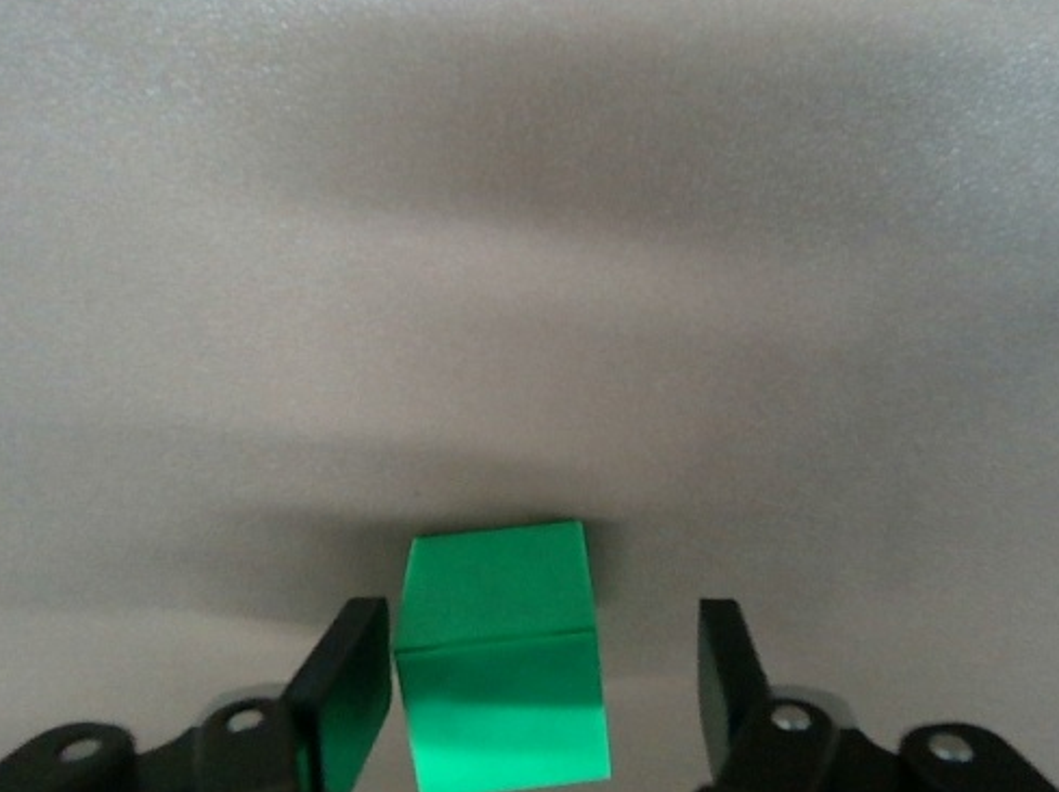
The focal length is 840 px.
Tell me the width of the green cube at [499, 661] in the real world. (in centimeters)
3.2 centimeters

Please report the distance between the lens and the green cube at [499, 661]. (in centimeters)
13.5 centimeters

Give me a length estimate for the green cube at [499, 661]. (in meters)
0.046 meters

